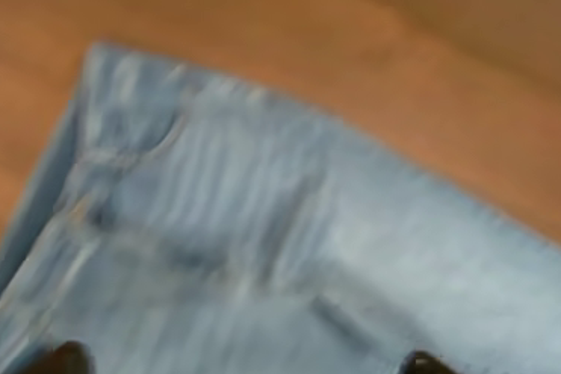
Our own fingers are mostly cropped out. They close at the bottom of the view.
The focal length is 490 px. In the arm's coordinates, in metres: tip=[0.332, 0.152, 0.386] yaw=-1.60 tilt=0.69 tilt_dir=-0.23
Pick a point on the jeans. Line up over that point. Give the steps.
Jeans: at (235, 247)
Going straight down, the gripper lands at: (177, 314)
Offset right in the image ≈ 0.055 m
Offset up in the image ≈ 0.068 m
Image right, in the arm's axes = (cos(yaw), sin(yaw)) = (cos(-1.60), sin(-1.60)) = (-0.029, -1.000)
Image up, in the arm's axes = (-sin(yaw), cos(yaw)) = (1.000, -0.029)
Move = offset right × image right + offset up × image up = 0.055 × (-0.029, -1.000) + 0.068 × (1.000, -0.029) = (0.066, -0.057) m
Target = tip + move = (0.332, 0.152) + (0.066, -0.057) = (0.398, 0.095) m
Length of the move = √(0.066² + (-0.057)²) = 0.087 m
Lined up to begin with (within 0.02 m)? 0.087 ≥ 0.02, so no
